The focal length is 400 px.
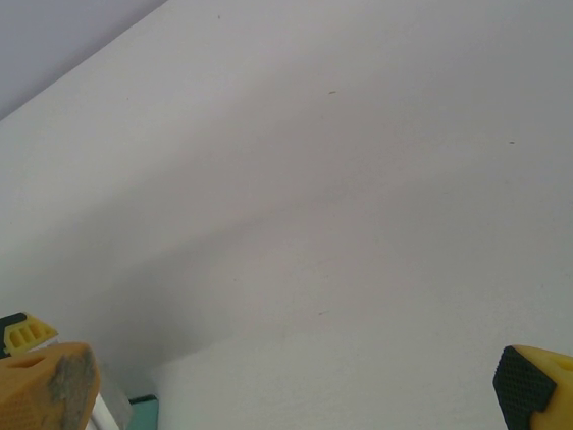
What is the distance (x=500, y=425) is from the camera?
0.190 m

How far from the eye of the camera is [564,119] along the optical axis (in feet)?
0.722

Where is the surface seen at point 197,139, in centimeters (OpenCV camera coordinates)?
(-7.9, -6.7, 35.3)

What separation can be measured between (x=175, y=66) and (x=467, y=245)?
324 mm

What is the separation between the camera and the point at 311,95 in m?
0.309

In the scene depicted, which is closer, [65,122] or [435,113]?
[435,113]

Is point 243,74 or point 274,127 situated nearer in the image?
point 274,127

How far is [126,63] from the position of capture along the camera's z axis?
44.3 cm

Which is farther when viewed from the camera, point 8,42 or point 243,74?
point 8,42

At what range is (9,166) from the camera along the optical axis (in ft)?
1.622

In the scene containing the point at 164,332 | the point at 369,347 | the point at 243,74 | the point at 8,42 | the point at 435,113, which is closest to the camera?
the point at 369,347

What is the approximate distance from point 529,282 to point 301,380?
0.462ft

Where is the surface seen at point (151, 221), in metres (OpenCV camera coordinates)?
(-0.117, 0.006, 0.348)

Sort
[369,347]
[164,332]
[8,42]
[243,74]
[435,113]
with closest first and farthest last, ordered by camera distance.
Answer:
[369,347] → [435,113] → [164,332] → [243,74] → [8,42]

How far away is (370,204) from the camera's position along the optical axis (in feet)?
0.848

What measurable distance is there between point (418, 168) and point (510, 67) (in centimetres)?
8.4

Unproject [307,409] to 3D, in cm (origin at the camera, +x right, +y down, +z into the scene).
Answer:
(1.3, 11.6, 23.6)

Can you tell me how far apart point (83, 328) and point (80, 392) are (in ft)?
0.962

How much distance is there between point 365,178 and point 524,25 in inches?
5.43

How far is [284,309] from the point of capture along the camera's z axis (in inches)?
10.37

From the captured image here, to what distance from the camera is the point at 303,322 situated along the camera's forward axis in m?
0.254

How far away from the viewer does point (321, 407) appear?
0.232m

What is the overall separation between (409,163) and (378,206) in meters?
0.034
